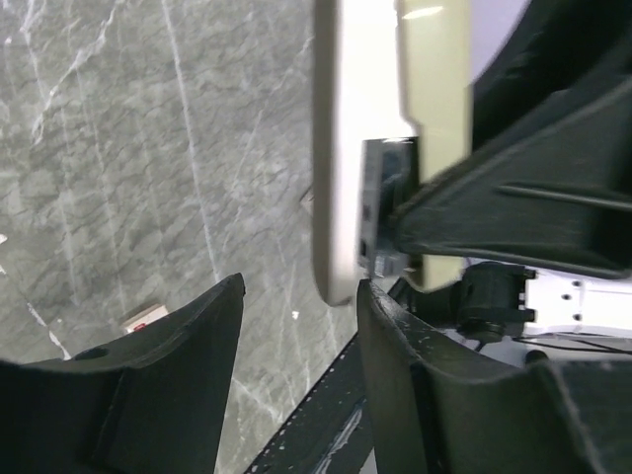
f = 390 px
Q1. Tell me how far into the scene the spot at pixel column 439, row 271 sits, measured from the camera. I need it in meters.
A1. 0.136 metres, roughly.

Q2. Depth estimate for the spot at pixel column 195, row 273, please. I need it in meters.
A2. The depth is 0.320 metres.

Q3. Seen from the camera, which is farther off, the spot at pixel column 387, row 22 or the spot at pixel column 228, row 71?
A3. The spot at pixel column 228, row 71 is more distant.

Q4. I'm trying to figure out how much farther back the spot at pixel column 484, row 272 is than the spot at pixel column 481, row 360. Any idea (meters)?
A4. Looks like 0.365 metres.

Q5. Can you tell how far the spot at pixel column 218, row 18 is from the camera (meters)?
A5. Roughly 0.368 metres.

